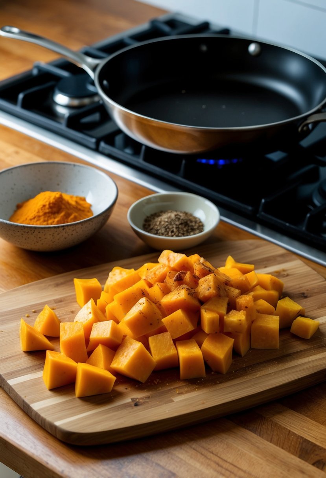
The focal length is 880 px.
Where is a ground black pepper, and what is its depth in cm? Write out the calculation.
Pixel: (172, 223)
Edge pixels: (143, 223), (203, 225)
Size in pixels = √((203 − 143)² + (225 − 223)²) = 60 px
Actual size ≈ 6.8 cm
Distance = focal length × actual size / size in pixels = 880 × 6.8 / 60 = 99.7 cm
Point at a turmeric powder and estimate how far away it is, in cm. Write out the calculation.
Pixel: (52, 209)
Edge pixels: (13, 214), (90, 206)
Size in pixels = √((90 − 13)² + (214 − 206)²) = 77 px
Actual size ≈ 8.6 cm
Distance = focal length × actual size / size in pixels = 880 × 8.6 / 77 = 98.3 cm
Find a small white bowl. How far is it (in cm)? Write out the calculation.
Pixel: (174, 205)
Edge pixels: (128, 218), (219, 217)
Size in pixels = √((219 − 128)² + (218 − 217)²) = 91 px
Actual size ≈ 10.4 cm
Distance = focal length × actual size / size in pixels = 880 × 10.4 / 91 = 100.6 cm
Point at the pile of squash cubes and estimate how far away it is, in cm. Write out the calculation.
Pixel: (163, 323)
Edge pixels: (22, 347), (294, 302)
Size in pixels = √((294 − 22)² + (347 − 302)²) = 276 px
Actual size ≈ 26.7 cm
Distance = focal length × actual size / size in pixels = 880 × 26.7 / 276 = 85.1 cm
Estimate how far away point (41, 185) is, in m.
1.031
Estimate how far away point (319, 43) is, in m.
1.357
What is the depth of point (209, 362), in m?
0.830
